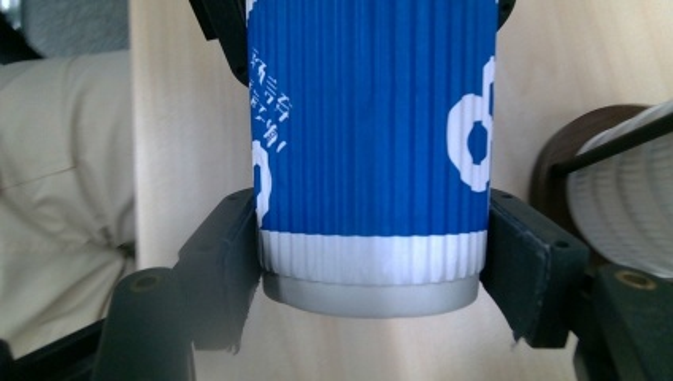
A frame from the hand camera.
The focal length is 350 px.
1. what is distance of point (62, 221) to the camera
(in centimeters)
28.6cm
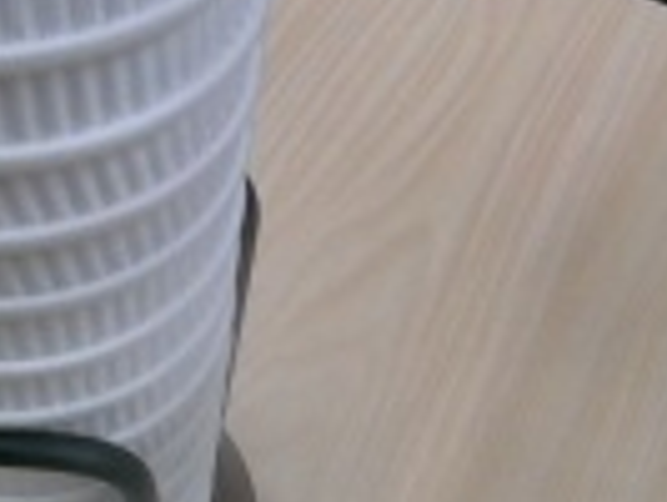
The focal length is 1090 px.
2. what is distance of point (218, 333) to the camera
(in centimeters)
19.8cm
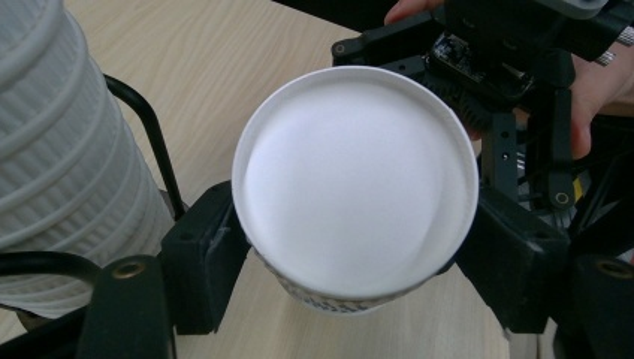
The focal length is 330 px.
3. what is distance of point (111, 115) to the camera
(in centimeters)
10.9cm
